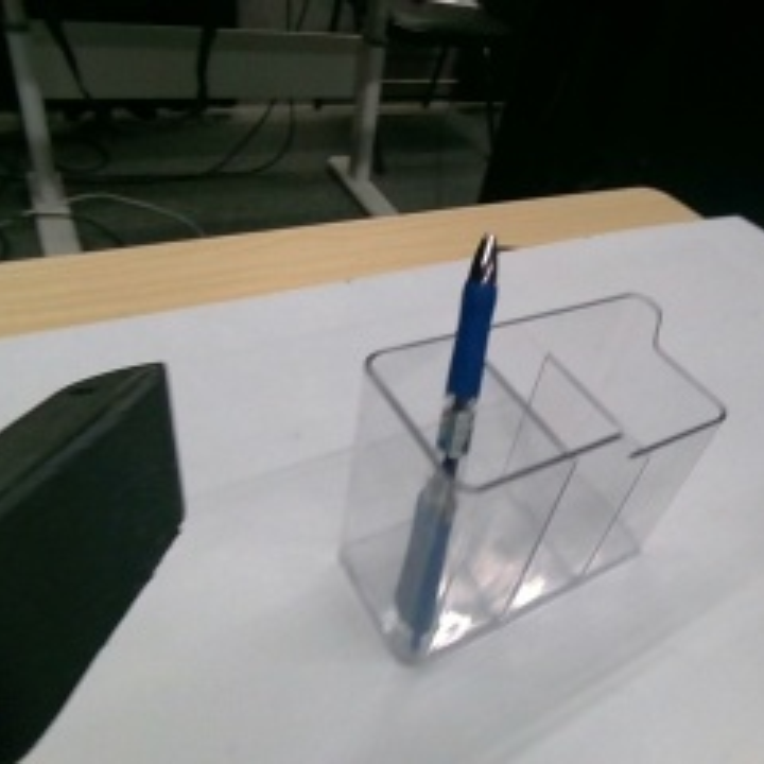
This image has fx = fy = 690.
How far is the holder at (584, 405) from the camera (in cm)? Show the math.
Physical size ~ 14.8 cm
Edges: (340, 537), (679, 368)
Apparent size = sqrt((679 - 340)**2 + (537 - 368)**2) = 379 px
Depth = focal length * physical size / apparent size = 690 * 14.8 / 379 = 26.9 cm
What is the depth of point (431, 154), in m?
2.12
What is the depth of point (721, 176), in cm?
104.1
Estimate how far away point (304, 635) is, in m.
0.25
